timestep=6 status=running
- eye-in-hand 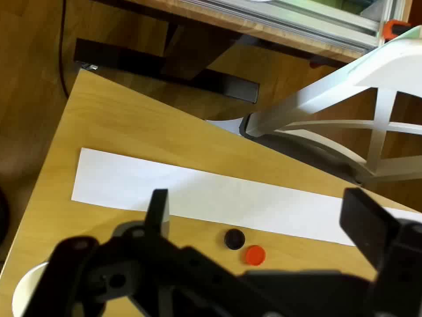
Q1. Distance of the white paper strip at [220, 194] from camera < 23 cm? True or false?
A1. False

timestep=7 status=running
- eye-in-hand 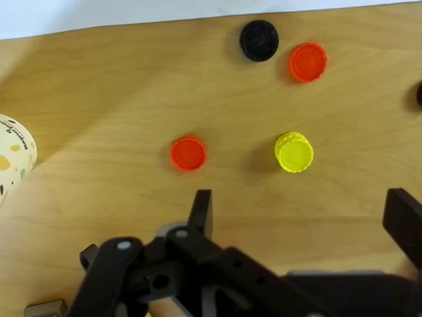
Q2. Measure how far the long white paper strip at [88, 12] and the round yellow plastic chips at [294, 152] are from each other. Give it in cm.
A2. 20.0

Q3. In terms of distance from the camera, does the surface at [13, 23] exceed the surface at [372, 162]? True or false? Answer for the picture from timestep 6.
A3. True

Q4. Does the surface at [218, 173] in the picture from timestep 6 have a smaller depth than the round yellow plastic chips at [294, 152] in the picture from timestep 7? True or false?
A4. False

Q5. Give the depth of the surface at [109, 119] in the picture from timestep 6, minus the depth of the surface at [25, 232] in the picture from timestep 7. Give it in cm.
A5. 12.2

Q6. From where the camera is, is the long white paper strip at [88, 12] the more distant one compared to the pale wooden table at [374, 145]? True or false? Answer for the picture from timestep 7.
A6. False

